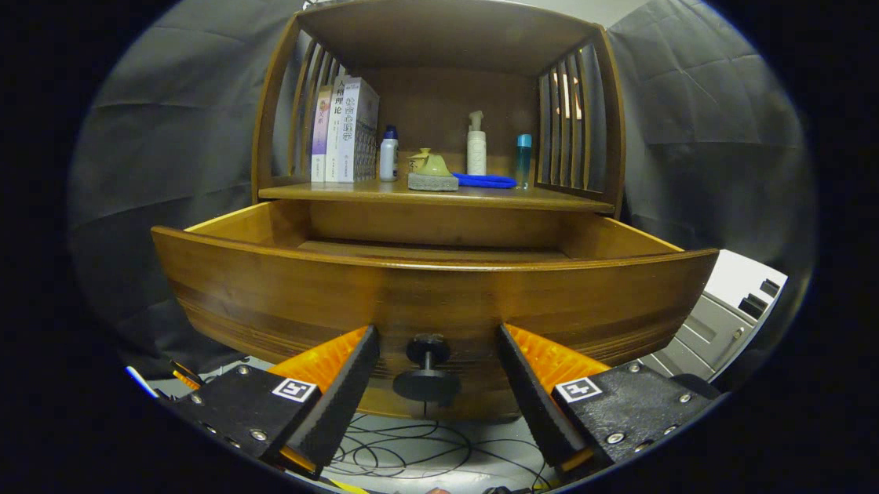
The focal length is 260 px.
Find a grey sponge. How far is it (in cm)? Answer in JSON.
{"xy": [432, 183], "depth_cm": 36.3}
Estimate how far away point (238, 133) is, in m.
0.678
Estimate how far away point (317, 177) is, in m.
0.487
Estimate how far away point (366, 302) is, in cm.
14.4
